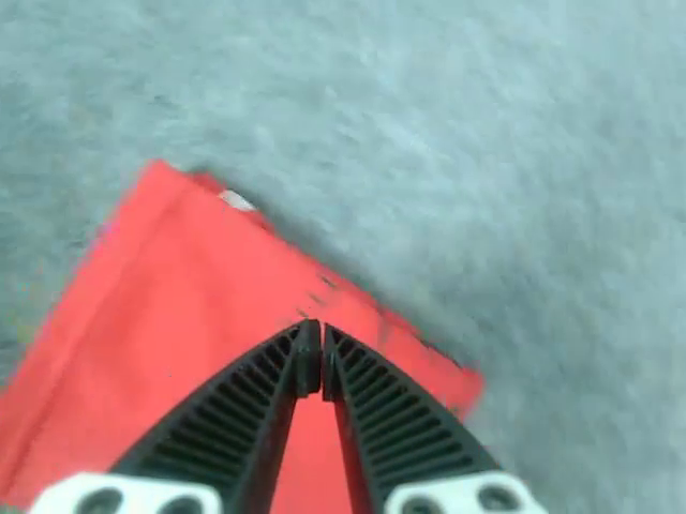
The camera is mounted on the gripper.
So how far away from us is the point at (x=203, y=36) in this picture? Answer in inches.
8.2
Report the depth value at the point at (x=169, y=58). Answer in inches.
8.1
Please report the distance between the lens and the point at (x=655, y=259). Answer in inches.
9.2
